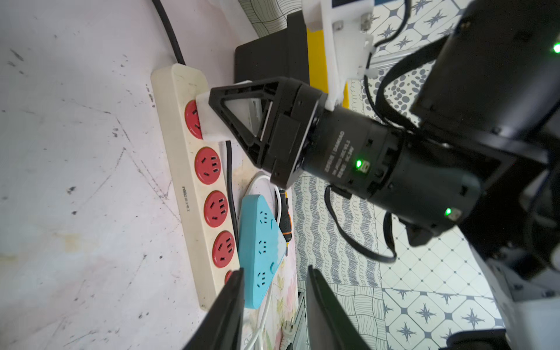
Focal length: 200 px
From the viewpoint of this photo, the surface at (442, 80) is 11.1 cm away.
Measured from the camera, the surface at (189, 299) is 21.0 cm away.
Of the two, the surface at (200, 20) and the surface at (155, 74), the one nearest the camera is the surface at (155, 74).
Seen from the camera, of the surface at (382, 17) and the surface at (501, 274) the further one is the surface at (382, 17).
